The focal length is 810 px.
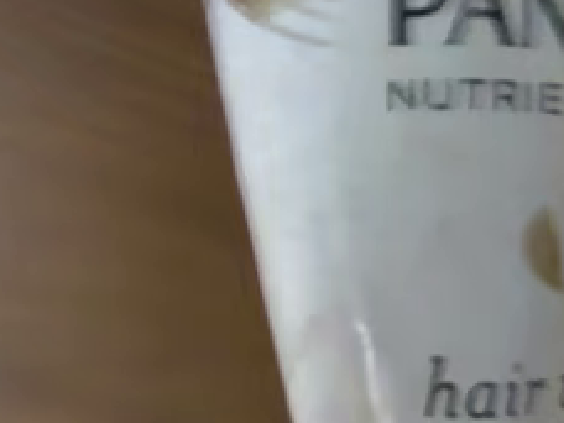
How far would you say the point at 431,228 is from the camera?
5.3 centimetres

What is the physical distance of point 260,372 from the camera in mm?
151

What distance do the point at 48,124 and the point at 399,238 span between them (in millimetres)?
107

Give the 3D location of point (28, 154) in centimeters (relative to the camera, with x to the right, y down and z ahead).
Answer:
(-4.3, -0.9, 15.1)

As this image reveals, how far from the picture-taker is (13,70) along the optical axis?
0.15m

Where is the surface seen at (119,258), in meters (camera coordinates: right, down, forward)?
(-0.028, 0.009, 0.152)

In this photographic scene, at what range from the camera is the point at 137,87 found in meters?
0.14

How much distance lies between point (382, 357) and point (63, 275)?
111mm

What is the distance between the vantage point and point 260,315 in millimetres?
149

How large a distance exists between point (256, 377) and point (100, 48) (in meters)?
0.06

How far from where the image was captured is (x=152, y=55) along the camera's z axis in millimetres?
142

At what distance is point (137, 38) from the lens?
14.1 centimetres

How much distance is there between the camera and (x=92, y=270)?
0.15m

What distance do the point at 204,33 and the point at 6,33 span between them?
34mm

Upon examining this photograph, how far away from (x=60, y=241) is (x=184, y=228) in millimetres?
23

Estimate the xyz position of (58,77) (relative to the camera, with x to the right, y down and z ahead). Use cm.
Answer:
(-3.7, -2.2, 14.6)

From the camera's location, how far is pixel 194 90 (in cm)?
14.1
